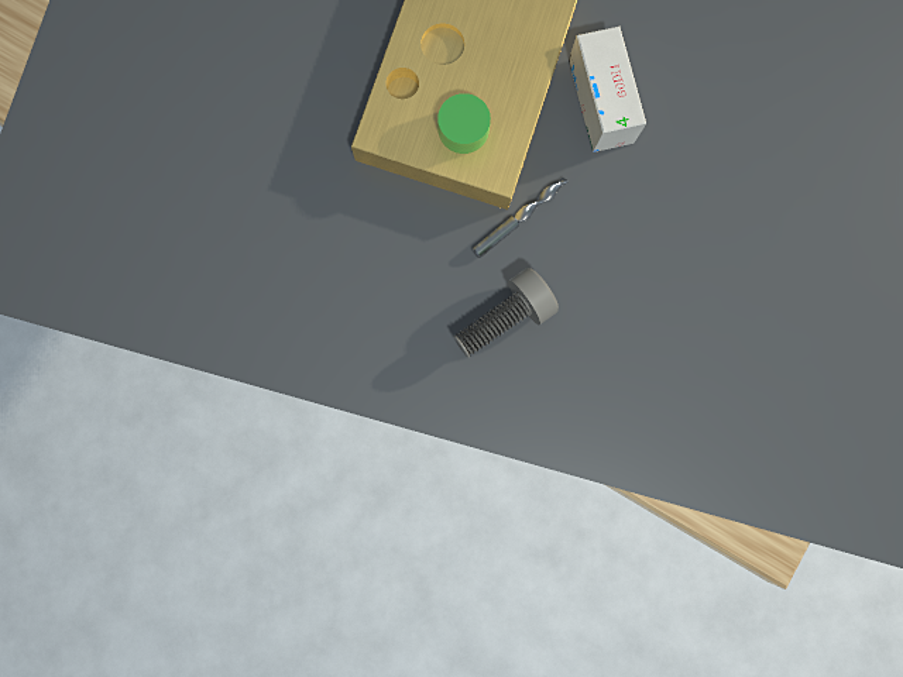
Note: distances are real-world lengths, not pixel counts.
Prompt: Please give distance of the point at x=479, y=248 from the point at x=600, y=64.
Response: 12 cm

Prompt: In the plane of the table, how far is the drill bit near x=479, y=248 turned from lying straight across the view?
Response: 40°

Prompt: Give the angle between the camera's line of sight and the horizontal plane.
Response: 82°

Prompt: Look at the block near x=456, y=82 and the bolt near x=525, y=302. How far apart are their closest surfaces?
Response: 4 cm

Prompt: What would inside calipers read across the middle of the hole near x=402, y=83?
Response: 2 cm

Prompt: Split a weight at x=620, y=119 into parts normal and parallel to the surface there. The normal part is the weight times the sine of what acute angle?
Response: 89°

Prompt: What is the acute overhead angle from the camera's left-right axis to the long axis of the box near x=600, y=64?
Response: 77°

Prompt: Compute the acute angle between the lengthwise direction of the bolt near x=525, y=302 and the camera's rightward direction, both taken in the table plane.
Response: 35°

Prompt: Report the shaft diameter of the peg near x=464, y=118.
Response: 3 cm

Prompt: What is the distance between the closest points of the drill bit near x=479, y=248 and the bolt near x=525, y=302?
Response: 2 cm

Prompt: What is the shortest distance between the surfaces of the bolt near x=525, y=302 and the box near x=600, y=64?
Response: 8 cm

